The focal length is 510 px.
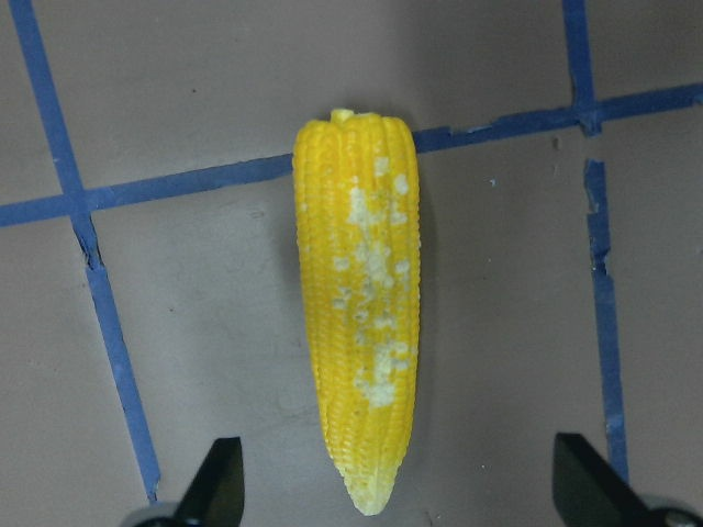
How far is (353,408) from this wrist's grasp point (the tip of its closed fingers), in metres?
0.05

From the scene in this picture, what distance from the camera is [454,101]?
0.752 ft

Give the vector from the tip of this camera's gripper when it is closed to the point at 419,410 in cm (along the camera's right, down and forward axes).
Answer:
(2.0, 1.6, 9.9)

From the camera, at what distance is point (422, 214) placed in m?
0.24

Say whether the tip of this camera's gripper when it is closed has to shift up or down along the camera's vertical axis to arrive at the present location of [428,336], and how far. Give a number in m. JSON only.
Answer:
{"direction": "up", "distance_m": 0.022}

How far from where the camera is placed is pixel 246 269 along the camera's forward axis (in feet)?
0.80

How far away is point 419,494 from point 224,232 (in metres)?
0.17

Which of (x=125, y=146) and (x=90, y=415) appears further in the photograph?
(x=90, y=415)

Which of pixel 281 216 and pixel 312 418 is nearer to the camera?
pixel 281 216

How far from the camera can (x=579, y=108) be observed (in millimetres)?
230

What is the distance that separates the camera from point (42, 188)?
234 millimetres

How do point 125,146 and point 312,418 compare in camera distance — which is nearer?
point 125,146

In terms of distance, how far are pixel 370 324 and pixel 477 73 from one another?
122mm

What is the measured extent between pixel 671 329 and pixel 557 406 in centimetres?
6.8

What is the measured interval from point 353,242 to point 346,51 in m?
0.09

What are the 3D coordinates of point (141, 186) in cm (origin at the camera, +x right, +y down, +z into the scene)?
(-9.8, -3.7, 23.4)

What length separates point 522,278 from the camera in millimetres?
246

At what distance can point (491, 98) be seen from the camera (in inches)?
9.02

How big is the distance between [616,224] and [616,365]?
71mm

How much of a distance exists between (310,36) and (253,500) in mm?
230

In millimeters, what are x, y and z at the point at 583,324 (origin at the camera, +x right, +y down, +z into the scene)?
(113, 29, 251)

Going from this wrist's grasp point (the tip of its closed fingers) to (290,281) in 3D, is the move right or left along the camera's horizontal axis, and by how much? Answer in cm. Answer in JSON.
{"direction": "left", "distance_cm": 4.3}

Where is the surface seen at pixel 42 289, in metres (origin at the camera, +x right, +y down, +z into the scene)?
(-0.149, 0.011, 0.243)

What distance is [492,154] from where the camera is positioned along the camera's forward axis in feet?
0.77

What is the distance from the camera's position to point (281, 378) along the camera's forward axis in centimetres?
25.4
